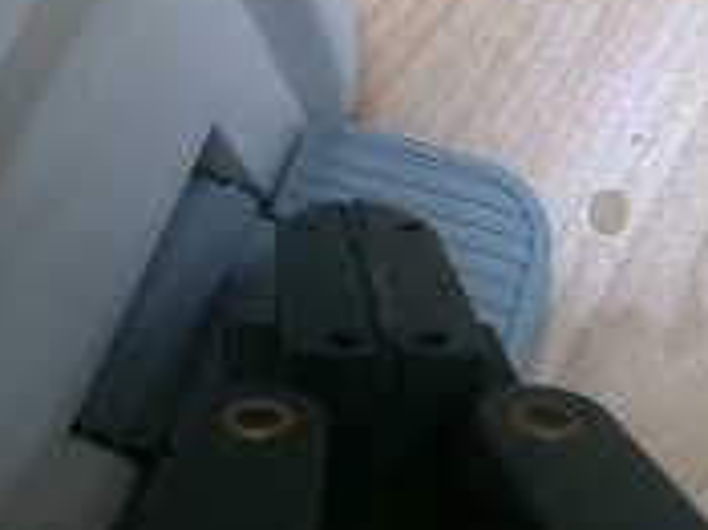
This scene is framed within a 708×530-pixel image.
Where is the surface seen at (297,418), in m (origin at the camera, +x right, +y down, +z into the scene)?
(-0.005, 0.012, 0.068)

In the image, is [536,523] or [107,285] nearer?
[536,523]

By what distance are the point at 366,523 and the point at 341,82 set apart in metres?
0.07

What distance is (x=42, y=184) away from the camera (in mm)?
71

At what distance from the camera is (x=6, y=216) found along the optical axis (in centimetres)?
6.7

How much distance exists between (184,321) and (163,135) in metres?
0.02

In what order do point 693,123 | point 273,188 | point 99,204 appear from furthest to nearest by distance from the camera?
point 693,123 → point 273,188 → point 99,204

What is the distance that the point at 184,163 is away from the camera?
0.10 meters

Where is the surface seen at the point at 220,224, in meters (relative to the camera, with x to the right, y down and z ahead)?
(-0.014, -0.004, 0.093)

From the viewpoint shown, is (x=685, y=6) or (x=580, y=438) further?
(x=685, y=6)

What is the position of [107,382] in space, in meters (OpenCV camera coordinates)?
(-0.024, 0.012, 0.085)

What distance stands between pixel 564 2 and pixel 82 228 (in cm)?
8.6

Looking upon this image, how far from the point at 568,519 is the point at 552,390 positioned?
17mm

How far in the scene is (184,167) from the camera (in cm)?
9.4

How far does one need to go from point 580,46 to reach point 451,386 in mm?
74

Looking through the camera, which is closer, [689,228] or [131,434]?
[131,434]

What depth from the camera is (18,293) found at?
0.07 m

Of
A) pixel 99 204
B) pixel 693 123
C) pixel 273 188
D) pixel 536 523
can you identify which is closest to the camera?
pixel 536 523

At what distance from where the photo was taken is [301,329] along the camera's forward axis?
77mm

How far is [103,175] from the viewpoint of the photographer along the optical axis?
0.08 m

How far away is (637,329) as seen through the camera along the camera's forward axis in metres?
0.12

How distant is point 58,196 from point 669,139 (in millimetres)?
85

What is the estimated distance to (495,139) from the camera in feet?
0.42
